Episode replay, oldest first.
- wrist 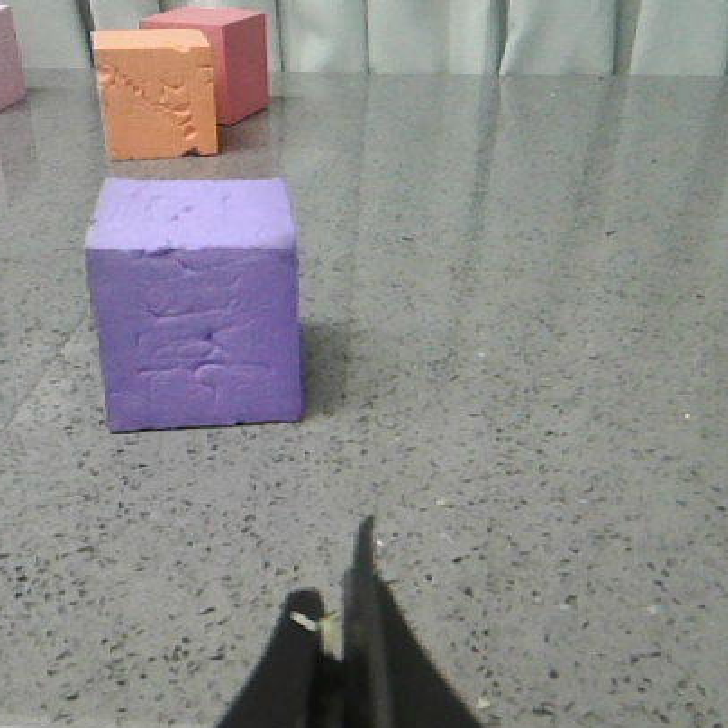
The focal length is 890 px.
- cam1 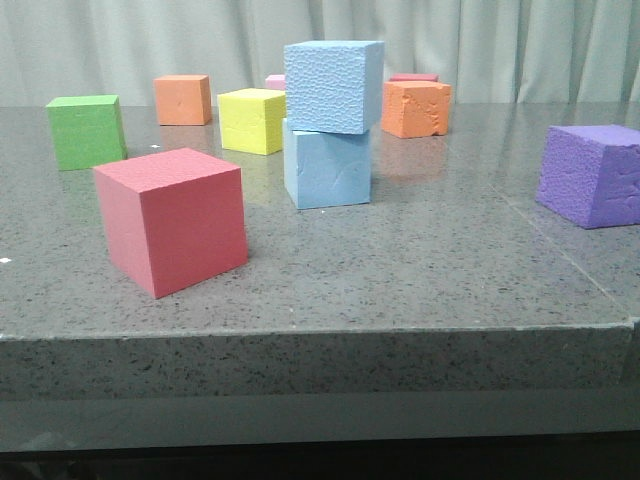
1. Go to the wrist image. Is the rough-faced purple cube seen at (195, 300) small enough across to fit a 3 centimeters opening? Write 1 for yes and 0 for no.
0
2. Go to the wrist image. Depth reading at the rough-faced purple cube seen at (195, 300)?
It's about 25.0 centimeters away.
